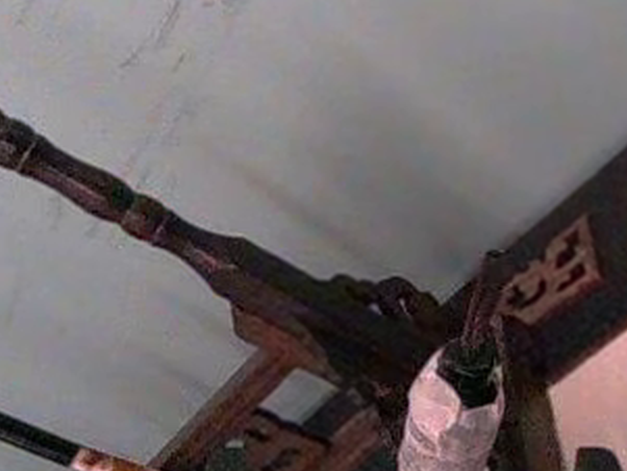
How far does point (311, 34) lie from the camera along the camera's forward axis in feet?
1.060

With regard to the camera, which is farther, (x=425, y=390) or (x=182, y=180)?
(x=182, y=180)

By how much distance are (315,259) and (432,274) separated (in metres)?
0.058

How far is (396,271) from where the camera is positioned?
40.5 cm

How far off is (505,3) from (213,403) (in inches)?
7.20

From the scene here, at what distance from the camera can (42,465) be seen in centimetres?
54.0

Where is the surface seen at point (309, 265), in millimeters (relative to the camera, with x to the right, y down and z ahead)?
(-1, 15, 407)

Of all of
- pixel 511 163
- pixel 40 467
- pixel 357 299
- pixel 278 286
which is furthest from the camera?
pixel 40 467

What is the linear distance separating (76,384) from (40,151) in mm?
286

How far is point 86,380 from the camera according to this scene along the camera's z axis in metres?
0.482

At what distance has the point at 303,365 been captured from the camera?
267 millimetres

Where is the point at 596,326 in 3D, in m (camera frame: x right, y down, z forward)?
(0.104, 0.033, 0.296)

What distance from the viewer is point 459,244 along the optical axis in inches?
15.35

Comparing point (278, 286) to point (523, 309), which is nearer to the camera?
point (278, 286)

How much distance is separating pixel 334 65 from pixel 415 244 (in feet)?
0.340

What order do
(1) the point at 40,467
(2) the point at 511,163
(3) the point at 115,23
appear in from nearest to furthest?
(3) the point at 115,23 → (2) the point at 511,163 → (1) the point at 40,467

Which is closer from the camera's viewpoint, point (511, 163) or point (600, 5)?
point (600, 5)

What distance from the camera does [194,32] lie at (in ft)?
1.072

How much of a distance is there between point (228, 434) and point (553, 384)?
120mm

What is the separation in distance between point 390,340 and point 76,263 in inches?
8.33

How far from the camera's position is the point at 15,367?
0.479 m

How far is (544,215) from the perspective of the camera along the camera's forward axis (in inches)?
14.39

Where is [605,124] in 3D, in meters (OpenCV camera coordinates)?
(0.123, -0.047, 0.338)
